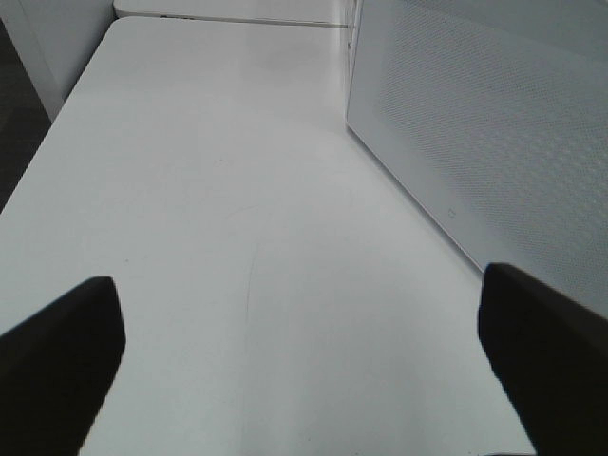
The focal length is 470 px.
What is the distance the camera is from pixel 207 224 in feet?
1.492

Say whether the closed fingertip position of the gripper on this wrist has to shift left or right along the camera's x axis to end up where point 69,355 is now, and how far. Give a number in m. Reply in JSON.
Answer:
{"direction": "left", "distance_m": 0.047}

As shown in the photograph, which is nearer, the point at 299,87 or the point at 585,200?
the point at 585,200

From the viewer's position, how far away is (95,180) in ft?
1.607

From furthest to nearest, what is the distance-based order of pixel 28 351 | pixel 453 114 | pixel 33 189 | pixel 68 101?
pixel 68 101, pixel 33 189, pixel 453 114, pixel 28 351

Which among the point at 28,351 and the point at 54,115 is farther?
the point at 54,115

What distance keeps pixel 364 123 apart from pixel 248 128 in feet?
0.448

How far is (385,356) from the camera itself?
0.374 meters

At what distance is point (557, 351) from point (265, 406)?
291 millimetres

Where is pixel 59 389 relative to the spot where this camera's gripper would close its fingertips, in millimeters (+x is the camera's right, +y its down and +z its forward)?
(-47, 4, -28)

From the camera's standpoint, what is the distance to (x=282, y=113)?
0.569 metres

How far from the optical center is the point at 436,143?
1.349ft

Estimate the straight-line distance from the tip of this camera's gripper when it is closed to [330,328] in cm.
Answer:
27.7

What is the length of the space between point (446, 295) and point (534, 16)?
0.231m

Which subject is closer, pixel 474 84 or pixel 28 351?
pixel 28 351

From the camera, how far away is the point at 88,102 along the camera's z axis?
57.3 cm

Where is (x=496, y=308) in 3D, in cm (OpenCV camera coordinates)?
(4.7, 2.4, 11.4)

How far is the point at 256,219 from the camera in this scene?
18.15 inches

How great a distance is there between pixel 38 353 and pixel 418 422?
1.041 feet

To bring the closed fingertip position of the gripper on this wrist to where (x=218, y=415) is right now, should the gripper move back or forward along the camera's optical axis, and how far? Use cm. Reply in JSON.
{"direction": "forward", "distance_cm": 22.1}

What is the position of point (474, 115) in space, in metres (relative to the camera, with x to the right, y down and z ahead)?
(0.130, -0.070, 0.358)

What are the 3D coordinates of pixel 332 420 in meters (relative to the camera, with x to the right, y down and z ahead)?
(0.021, 0.154, 0.341)

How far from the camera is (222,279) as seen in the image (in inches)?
16.34

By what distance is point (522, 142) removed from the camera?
0.326 metres

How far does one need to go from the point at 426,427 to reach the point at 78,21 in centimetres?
61.2

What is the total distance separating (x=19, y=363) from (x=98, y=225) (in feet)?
1.312

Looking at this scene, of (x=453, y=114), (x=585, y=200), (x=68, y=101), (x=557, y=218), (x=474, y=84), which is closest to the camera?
(x=585, y=200)
